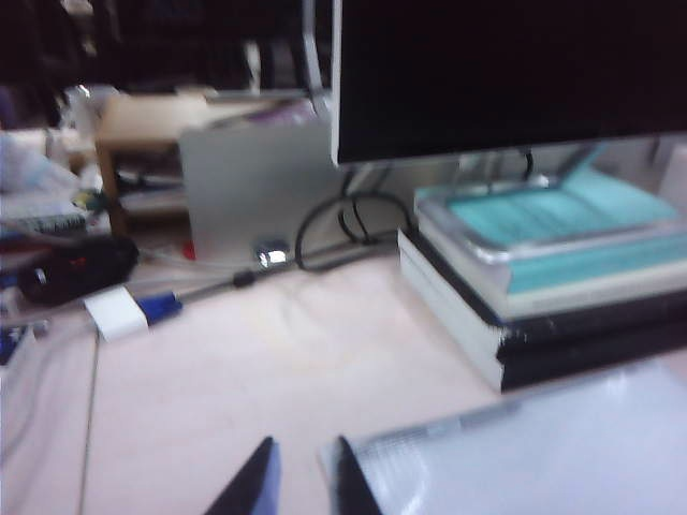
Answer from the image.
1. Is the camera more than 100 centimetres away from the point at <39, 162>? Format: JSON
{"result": false}
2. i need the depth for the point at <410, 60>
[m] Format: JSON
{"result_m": 0.348}
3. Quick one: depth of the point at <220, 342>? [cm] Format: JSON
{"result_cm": 45.5}
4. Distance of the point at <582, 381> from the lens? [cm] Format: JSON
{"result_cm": 43.1}
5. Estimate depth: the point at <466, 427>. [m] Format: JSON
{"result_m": 0.381}
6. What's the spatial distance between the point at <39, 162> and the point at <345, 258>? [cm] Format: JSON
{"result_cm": 36.6}
